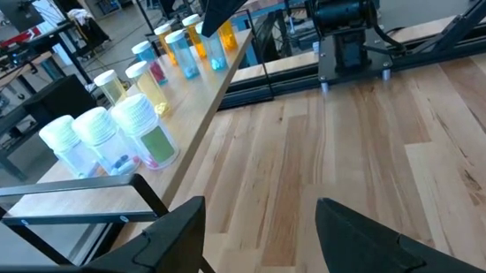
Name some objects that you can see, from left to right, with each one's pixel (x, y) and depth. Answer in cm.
1. clear plastic jar: [58, 134]; 25.5 cm
2. clear plastic jar: [95, 127]; 24.2 cm
3. clear plastic jar: [109, 81]; 33.5 cm
4. clear plastic jar: [135, 115]; 22.5 cm
5. clear plastic jar: [140, 74]; 31.5 cm
6. clear plastic jar: [143, 51]; 40.2 cm
7. clear plastic jar: [164, 30]; 44.7 cm
8. clear plastic jar: [176, 40]; 37.9 cm
9. clear plastic jar: [190, 22]; 41.7 cm
10. wooden shelf: [194, 102]; 33.6 cm
11. clear plastic jar: [216, 58]; 39.8 cm
12. yellow bottle: [225, 33]; 44.0 cm

